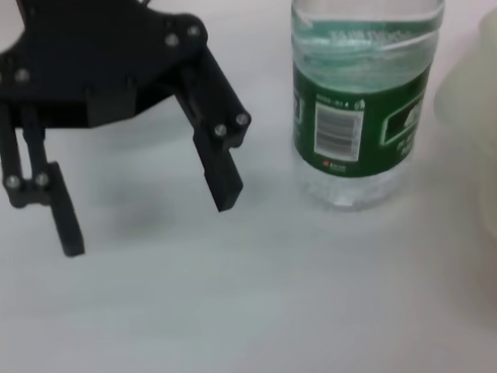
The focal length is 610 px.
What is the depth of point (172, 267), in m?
0.32
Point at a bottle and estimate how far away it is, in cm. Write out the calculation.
Pixel: (362, 51)
Edges: (294, 104), (421, 104)
Size in the image = 421 − 294 = 127 px
Physical size ≈ 5.4 cm
Distance = focal length × physical size ÷ size in the image = 610 × 5.4 ÷ 127 = 25.9 cm
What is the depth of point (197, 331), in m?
0.29
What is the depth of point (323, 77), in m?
0.26
